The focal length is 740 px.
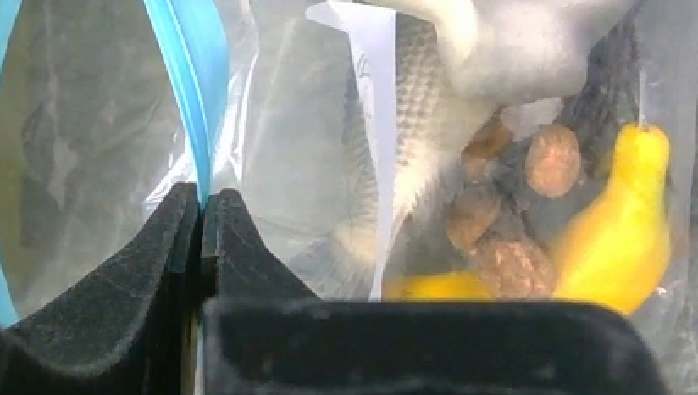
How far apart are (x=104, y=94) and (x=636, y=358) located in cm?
35.4

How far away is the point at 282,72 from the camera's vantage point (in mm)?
317

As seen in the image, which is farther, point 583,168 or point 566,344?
point 583,168

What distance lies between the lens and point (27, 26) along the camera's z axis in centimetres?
36.3

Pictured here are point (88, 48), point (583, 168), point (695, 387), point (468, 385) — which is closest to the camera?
point (468, 385)

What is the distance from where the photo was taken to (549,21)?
21.9 cm

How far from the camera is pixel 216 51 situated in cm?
13.7

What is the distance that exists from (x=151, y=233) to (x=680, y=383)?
0.845 ft

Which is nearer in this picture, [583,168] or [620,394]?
[620,394]

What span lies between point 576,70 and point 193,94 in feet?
0.461

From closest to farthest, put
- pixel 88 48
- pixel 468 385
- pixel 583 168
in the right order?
pixel 468 385 → pixel 583 168 → pixel 88 48

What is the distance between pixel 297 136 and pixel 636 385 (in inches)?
11.27

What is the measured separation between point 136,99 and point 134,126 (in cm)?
1.4

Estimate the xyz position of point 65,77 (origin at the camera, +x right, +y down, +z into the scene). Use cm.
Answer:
(-14.8, -6.2, 36.3)

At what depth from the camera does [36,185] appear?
381mm

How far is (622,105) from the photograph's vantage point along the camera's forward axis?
0.268 meters

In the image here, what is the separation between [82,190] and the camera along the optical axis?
0.373 meters

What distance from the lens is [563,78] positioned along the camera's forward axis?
23.2 cm

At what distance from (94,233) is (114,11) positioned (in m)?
0.117

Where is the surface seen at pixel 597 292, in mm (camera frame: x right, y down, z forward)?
(79, 30, 260)

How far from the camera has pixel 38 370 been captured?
0.132 ft

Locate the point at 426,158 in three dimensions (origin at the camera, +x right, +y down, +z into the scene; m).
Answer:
(0.024, -0.013, 0.240)

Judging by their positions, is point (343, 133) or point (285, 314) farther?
point (343, 133)
